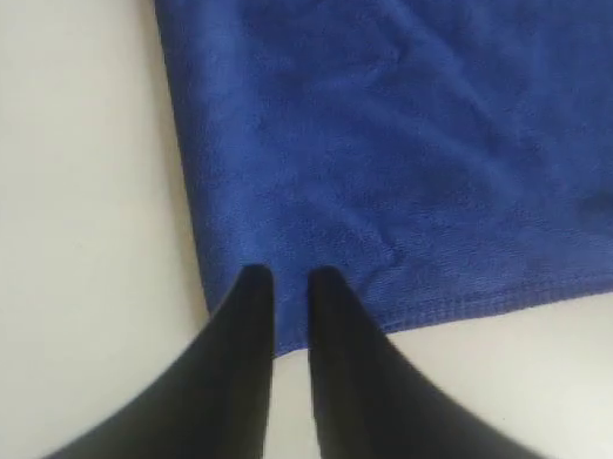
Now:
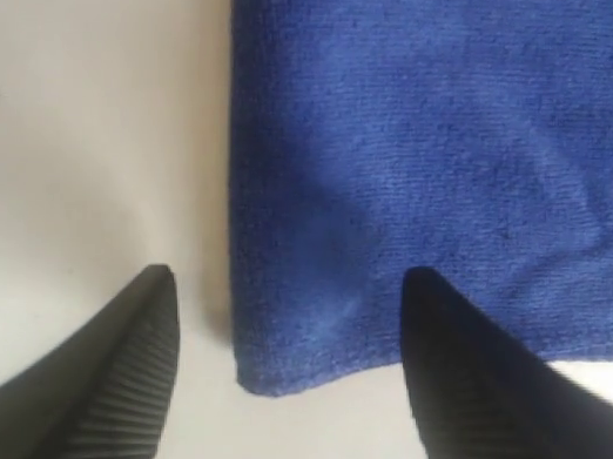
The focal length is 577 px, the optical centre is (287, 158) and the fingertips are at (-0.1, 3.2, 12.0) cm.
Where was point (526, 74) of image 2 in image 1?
[332, 183]
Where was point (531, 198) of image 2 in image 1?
[351, 242]
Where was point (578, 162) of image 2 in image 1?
[371, 220]
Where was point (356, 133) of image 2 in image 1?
[255, 226]
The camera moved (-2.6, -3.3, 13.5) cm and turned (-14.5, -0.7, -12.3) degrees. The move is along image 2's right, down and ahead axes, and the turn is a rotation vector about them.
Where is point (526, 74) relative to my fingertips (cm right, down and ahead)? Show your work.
Same point in image 1: (332, 183)
Lens distortion: small
Corrected for the turn = (332, 183) rotated by (14.5, 0.7, 12.3) degrees = (349, 46)
Parallax in x = 349 - 526 = -177 px
Pixels from centre = 349 - 287 = 62 px
Depth = (focal length * move right - pixels from centre * move ahead) / parallax = (577 * (-2.6) - 62 * 13.5) / (-177) = (-1500.2 - 837) / (-177) = -2337.2 / (-177) = 13.2 cm
Right of the camera = (x - centre x) * depth / focal length = (526 - 287) * 13.2 / 577 = 5.5 cm
Down from the camera = (y - centre y) * depth / focal length = (74 - 158) * 13.2 / 577 = -1.9 cm
From the fingertips = (right, down, depth) - fingertips = (5.5, -1.9, 13.2) - (-0.1, 3.2, 12.0) = (5.6, -5.1, 1.2) cm
Between the fingers? no
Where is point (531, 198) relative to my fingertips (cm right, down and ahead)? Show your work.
Same point in image 1: (351, 242)
Lens distortion: small
Corrected for the turn = (351, 242) rotated by (14.5, 0.7, 12.3) degrees = (354, 109)
Parallax in x = 354 - 531 = -177 px
Pixels from centre = 354 - 287 = 67 px
Depth = (focal length * move right - pixels from centre * move ahead) / parallax = (577 * (-2.6) - 67 * 13.5) / (-177) = (-1500.2 - 904.5) / (-177) = -2404.7 / (-177) = 13.6 cm
Right of the camera = (x - centre x) * depth / focal length = (531 - 287) * 13.6 / 577 = 5.8 cm
Down from the camera = (y - centre y) * depth / focal length = (198 - 158) * 13.6 / 577 = 0.9 cm
From the fingertips = (right, down, depth) - fingertips = (5.8, 0.9, 13.6) - (-0.1, 3.2, 12.0) = (5.9, -2.3, 1.6) cm
Between the fingers? no
